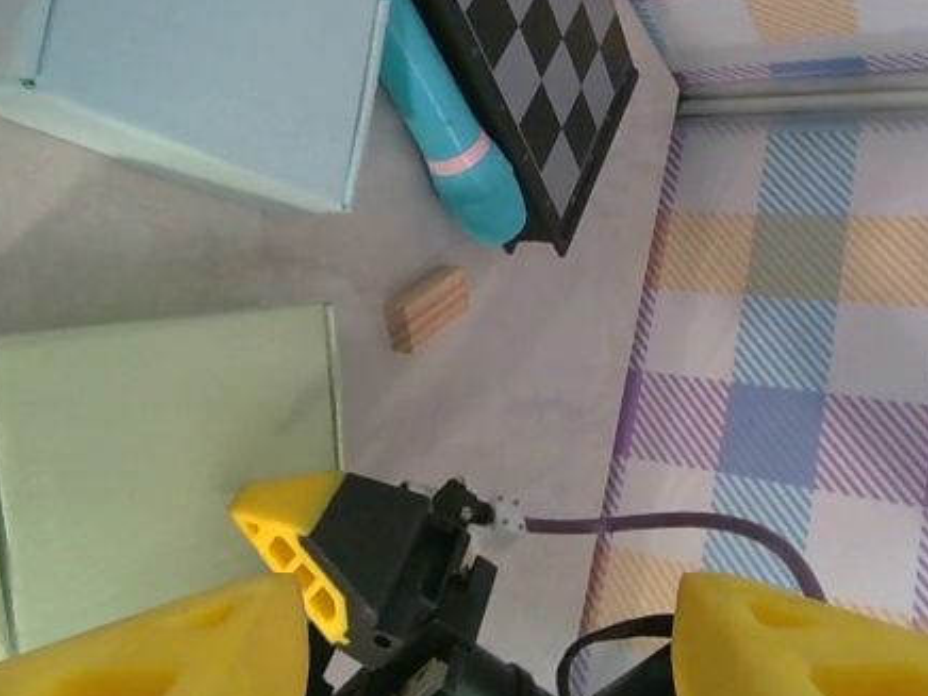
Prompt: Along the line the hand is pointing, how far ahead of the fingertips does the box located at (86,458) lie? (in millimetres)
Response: 150

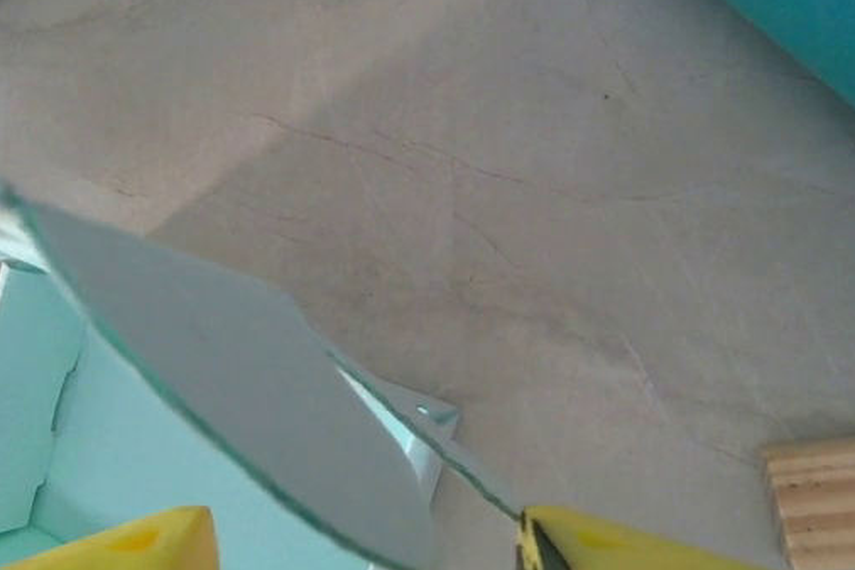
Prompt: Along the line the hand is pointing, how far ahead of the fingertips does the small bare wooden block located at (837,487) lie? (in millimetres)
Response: 54

